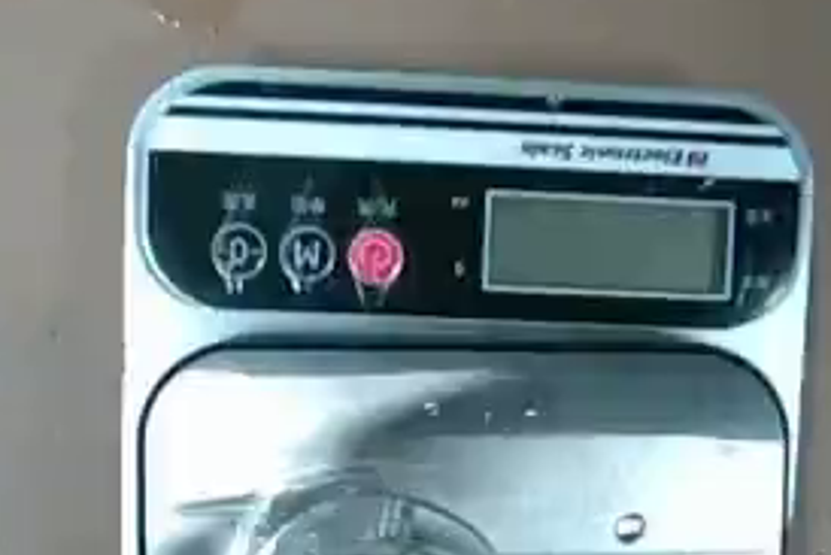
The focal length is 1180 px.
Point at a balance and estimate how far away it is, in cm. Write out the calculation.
Position in the image: (517, 298)
Edges: (123, 468), (792, 511)
Size in the image = sqrt((792 - 123)^2 + (511 - 468)^2) = 670 px
Actual size ≈ 15.0 cm
Distance = focal length * actual size / size in the image = 1180 * 15.0 / 670 = 26.4 cm
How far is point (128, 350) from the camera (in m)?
0.257
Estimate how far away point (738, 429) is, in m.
0.261
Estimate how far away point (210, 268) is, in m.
0.253
